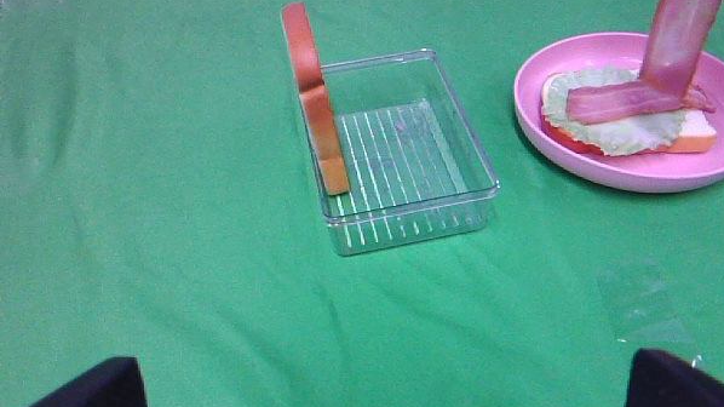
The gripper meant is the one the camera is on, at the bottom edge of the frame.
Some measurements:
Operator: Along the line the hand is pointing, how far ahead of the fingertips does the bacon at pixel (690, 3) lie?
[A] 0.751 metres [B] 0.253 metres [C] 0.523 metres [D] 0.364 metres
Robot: D
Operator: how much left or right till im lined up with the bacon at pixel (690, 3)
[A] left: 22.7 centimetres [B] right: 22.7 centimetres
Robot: B
